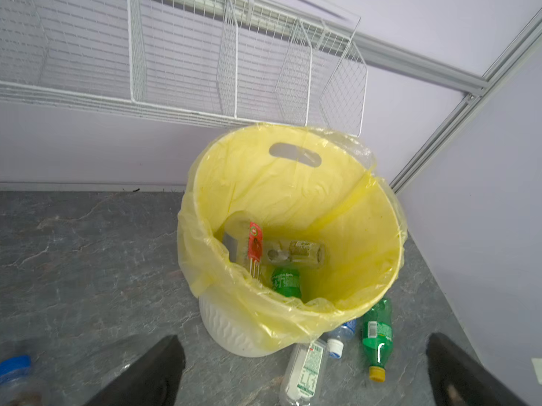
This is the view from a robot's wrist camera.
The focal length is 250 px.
Input: Would light from a torch held at the blue cap at (x=12, y=368) have to travel right or left across the picture to reach the green-white label at (x=313, y=358)?
Output: right
Input: Which way does the blue cap at (x=12, y=368) slide in the picture if it's pulled away from the green-white label at (x=313, y=358), right or left?
Output: left
